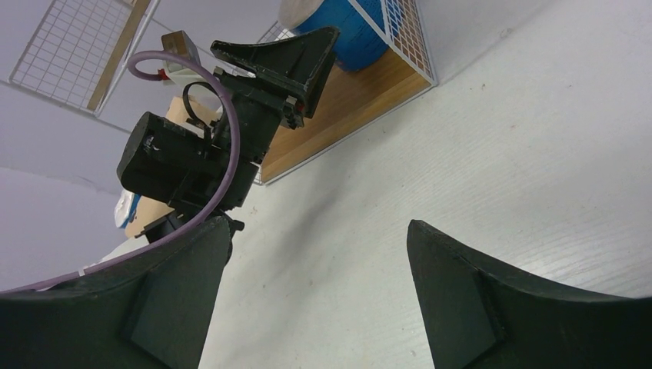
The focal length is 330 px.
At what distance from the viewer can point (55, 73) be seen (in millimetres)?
659

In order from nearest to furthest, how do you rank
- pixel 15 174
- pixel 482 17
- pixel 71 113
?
pixel 482 17
pixel 71 113
pixel 15 174

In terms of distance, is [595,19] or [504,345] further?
[595,19]

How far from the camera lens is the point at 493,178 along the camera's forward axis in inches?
10.57

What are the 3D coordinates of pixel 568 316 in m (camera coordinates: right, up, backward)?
(0.039, -0.021, -0.053)

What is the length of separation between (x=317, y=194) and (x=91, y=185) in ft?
2.70

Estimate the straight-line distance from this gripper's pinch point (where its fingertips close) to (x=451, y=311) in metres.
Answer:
0.07

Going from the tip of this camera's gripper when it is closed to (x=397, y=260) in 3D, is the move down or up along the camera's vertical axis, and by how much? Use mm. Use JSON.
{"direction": "down", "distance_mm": 53}

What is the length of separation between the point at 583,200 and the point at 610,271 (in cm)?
4.7

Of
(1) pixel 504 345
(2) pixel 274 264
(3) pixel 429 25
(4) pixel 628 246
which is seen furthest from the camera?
(2) pixel 274 264

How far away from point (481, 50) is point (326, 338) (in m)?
0.32

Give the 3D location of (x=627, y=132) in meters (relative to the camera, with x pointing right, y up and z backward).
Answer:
(0.197, 0.033, -0.214)

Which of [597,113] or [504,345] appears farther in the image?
[597,113]

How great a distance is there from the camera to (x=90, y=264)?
32.78 inches

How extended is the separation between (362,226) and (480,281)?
0.896 feet

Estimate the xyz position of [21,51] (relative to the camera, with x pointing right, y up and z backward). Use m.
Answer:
(-0.563, 0.247, -0.616)

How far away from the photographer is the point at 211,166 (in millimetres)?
308

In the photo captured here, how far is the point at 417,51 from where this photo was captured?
34.1 cm

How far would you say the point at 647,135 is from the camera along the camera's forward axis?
0.676ft

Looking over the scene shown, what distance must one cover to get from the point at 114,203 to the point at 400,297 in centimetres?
94.5

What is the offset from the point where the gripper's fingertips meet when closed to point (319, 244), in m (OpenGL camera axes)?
(-0.002, -0.053, -0.244)

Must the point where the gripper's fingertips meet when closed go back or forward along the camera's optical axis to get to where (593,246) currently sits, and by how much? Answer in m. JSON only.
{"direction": "forward", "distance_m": 0.059}

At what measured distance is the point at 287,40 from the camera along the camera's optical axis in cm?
32.0

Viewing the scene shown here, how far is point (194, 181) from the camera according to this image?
1.013 feet

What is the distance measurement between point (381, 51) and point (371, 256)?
239 millimetres

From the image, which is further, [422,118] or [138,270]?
[422,118]

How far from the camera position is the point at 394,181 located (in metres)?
0.34
